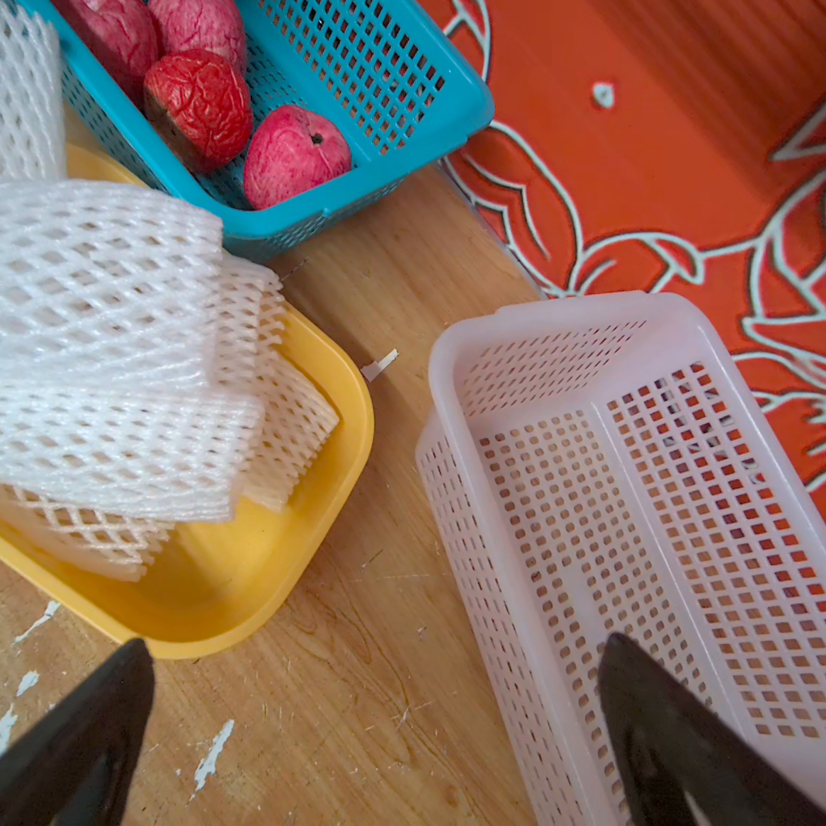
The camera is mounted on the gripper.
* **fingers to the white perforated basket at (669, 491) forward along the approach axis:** 25.7 centimetres
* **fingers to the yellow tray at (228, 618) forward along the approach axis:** 9.0 centimetres
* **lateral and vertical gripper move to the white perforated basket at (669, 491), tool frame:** Right by 23.8 centimetres, down by 15.8 centimetres
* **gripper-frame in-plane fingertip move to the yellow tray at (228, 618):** Left by 7.1 centimetres, down by 9.8 centimetres
